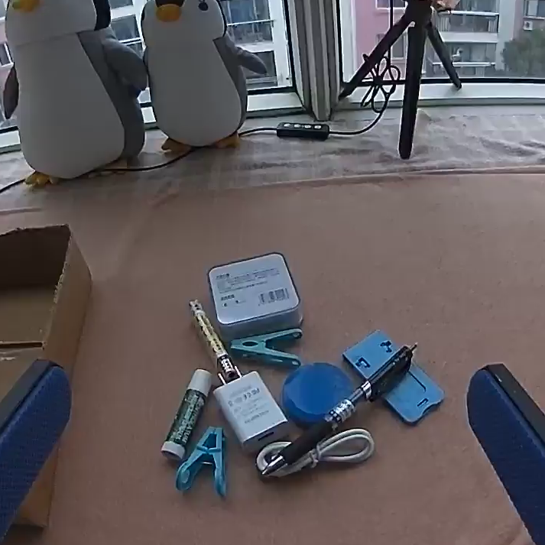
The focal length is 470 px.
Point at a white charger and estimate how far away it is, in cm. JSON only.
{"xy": [250, 410], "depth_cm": 29.7}
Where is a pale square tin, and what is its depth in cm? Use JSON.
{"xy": [255, 293], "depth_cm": 37.7}
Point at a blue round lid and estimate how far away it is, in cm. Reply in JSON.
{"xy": [315, 390], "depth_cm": 31.3}
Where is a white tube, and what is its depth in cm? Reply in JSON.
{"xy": [186, 413], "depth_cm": 30.8}
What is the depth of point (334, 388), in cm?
31.3
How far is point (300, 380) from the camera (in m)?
0.321
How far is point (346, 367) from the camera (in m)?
0.340
